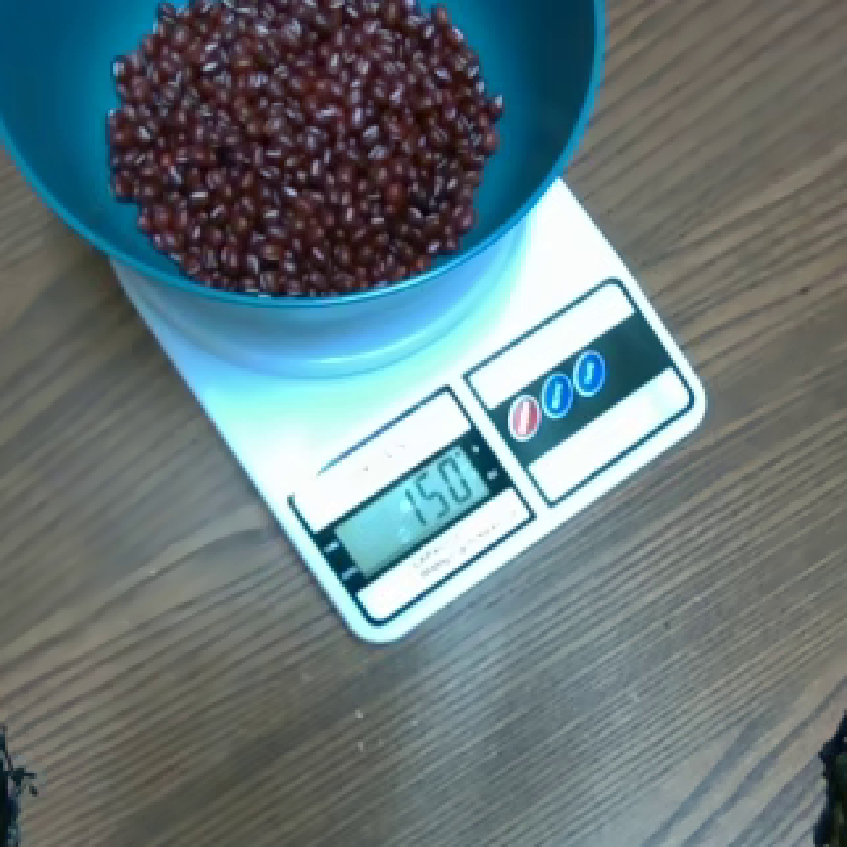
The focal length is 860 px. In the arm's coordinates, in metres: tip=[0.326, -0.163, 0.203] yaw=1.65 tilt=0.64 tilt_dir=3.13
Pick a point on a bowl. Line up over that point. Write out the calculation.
Bowl: pixel (38, 117)
Where the gripper would land: (384, 675)
Error right in the image: about -0.101 m
Error up in the image: about 0.154 m
Image right, in the arm's axes = (cos(yaw), sin(yaw)) = (cos(1.65), sin(1.65)) = (-0.079, 0.997)
Image up, in the arm's axes = (-sin(yaw), cos(yaw)) = (-0.997, -0.079)
Move = error right * image right + error up * image up = -0.101 * (-0.079, 0.997) + 0.154 * (-0.997, -0.079) = (-0.146, -0.113) m
Goal = tip + move = (0.326, -0.163) + (-0.146, -0.113) = (0.180, -0.276) m
Distance to move = sqrt((-0.146)^2 + (-0.113)^2) = 0.185 m
Lined up before moving (within 0.02 m)? 0.185 >= 0.02, so no
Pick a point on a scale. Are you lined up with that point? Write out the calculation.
Scale: pixel (598, 288)
Where the gripper would land: (384, 675)
Error right in the image: about 0.073 m
Error up in the image: about 0.137 m
Image right, in the arm's axes = (cos(yaw), sin(yaw)) = (cos(1.65), sin(1.65)) = (-0.079, 0.997)
Image up, in the arm's axes = (-sin(yaw), cos(yaw)) = (-0.997, -0.079)
Move = error right * image right + error up * image up = 0.073 * (-0.079, 0.997) + 0.137 * (-0.997, -0.079) = (-0.142, 0.062) m
Goal = tip + move = (0.326, -0.163) + (-0.142, 0.062) = (0.184, -0.101) m
Distance to move = sqrt((-0.142)^2 + 0.062^2) = 0.155 m
Lined up (within 0.02 m)? 0.155 >= 0.02, so no
